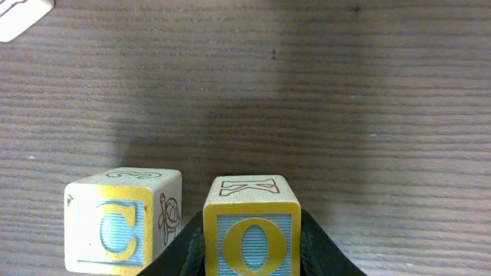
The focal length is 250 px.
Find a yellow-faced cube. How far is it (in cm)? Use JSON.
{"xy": [251, 211], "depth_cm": 7.4}
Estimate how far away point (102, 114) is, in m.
0.11
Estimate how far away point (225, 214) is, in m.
0.07
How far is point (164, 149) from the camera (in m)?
0.11
